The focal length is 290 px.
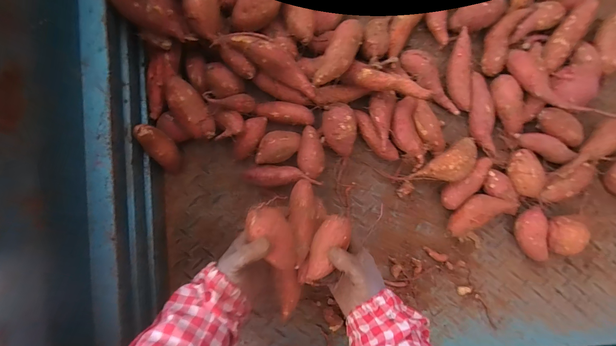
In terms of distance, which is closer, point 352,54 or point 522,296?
point 352,54

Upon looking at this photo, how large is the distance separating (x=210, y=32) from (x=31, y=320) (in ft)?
1.341

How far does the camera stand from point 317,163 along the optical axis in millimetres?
485

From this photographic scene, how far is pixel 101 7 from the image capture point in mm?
395

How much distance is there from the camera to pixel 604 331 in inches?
21.17

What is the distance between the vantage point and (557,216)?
0.510m

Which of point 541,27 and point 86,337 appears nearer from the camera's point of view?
point 86,337

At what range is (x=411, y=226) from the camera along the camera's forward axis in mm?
533

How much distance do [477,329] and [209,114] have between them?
0.616 m

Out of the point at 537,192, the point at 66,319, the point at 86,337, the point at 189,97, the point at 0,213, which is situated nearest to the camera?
the point at 0,213

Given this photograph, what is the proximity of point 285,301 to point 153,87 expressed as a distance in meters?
0.394

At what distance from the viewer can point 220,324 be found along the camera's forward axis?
0.332 metres

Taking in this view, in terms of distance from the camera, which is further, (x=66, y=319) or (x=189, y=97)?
(x=189, y=97)

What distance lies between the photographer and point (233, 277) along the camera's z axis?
1.146ft

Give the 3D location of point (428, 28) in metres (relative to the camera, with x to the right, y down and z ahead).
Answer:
(0.222, -0.265, 0.526)

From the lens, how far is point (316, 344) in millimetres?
529

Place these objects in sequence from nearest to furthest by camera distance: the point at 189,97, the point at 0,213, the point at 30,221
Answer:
the point at 0,213, the point at 30,221, the point at 189,97

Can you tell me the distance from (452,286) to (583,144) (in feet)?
1.145

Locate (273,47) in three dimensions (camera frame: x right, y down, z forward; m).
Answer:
(-0.052, -0.192, 0.439)

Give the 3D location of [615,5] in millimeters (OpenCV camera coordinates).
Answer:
(615, -335, 572)

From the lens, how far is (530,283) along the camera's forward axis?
0.534 metres

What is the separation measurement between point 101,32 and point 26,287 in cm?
32.5

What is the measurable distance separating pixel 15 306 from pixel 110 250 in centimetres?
14.1
